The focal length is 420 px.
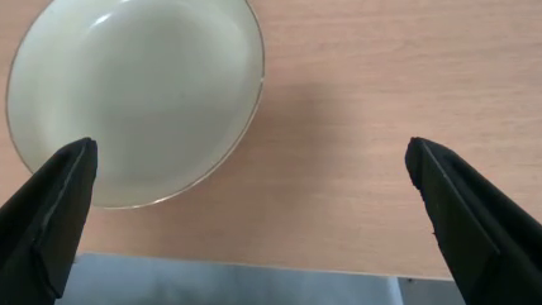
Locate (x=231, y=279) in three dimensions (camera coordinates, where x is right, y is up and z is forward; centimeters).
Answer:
(-9.2, -28.8, 94.4)

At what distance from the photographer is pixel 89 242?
191 mm

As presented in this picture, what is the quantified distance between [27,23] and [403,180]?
228mm

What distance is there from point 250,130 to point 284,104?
0.070ft

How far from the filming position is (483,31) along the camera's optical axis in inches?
8.51

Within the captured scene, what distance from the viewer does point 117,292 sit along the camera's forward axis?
955 millimetres

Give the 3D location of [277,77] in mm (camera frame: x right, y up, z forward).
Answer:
(3, 38, 214)

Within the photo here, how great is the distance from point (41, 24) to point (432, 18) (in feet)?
0.668

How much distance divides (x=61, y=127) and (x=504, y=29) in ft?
0.749

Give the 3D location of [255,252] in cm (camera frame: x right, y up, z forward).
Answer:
(-0.7, -4.4, 18.5)

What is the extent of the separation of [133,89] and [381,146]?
128 millimetres

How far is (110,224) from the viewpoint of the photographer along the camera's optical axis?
0.635 ft

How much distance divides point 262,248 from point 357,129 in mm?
71

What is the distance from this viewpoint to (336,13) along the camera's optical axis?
8.85 inches

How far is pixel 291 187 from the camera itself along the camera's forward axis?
19.5 cm

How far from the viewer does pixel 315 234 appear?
7.36 inches

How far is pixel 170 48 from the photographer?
223 millimetres

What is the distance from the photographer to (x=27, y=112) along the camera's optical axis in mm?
211
